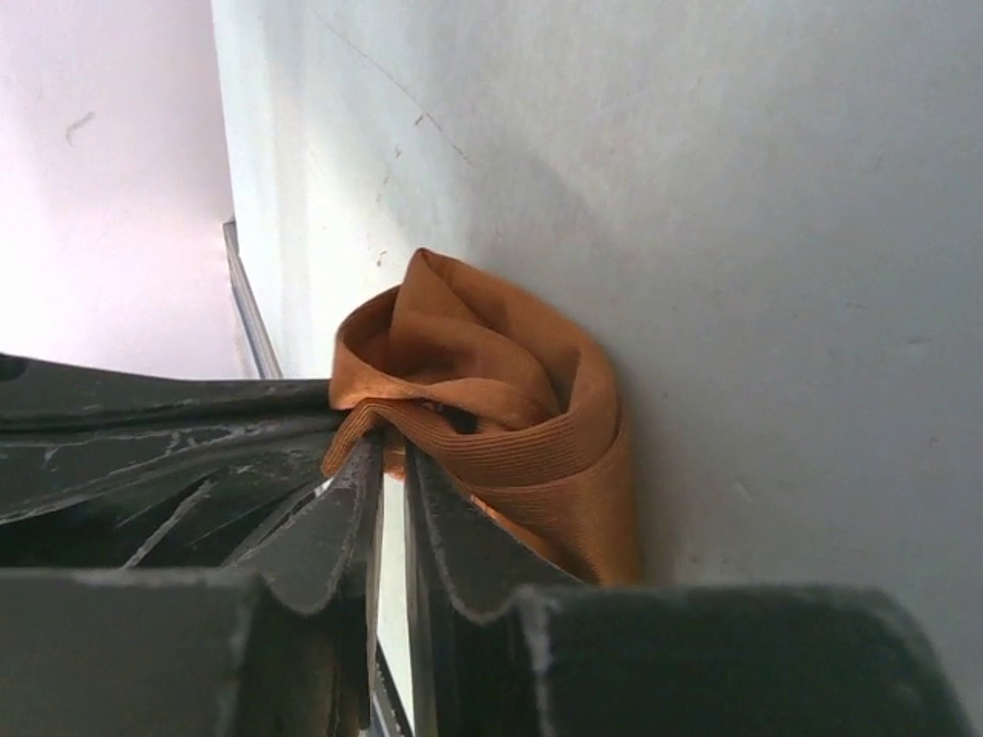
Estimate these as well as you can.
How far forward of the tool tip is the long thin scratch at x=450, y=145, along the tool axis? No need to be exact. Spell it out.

six centimetres

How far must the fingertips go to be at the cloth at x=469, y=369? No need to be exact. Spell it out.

three centimetres

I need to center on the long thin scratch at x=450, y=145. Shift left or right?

right

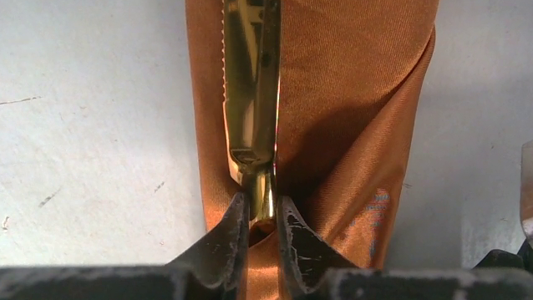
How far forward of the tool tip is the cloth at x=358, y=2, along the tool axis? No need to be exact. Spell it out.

four centimetres

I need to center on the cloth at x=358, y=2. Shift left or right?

right

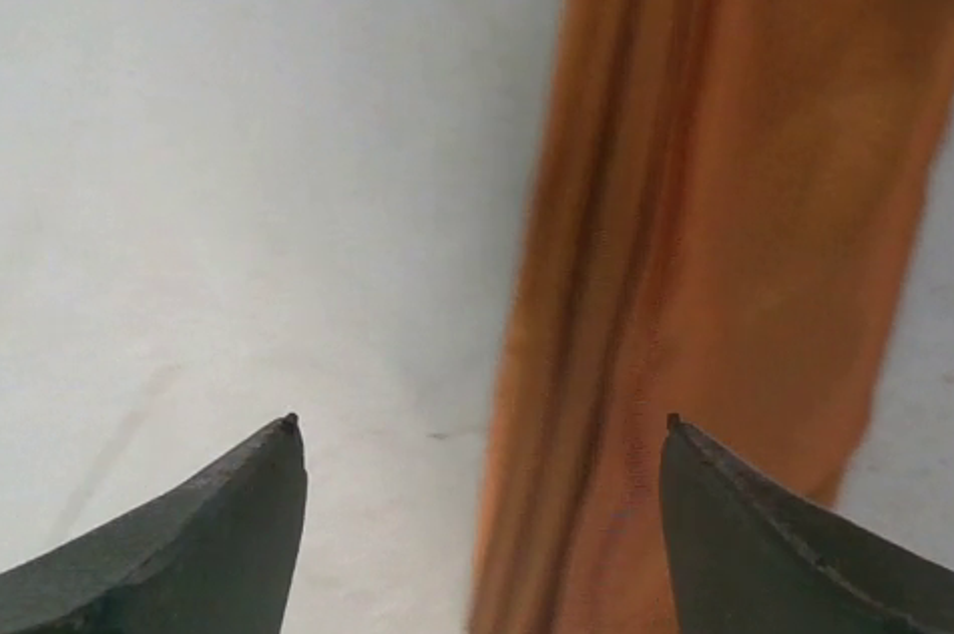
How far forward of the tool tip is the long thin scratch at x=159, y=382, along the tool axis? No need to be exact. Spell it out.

three centimetres

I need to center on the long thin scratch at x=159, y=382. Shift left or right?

left

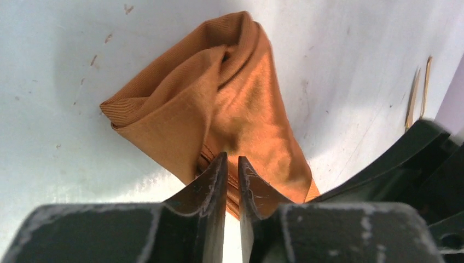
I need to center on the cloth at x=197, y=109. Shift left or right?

left

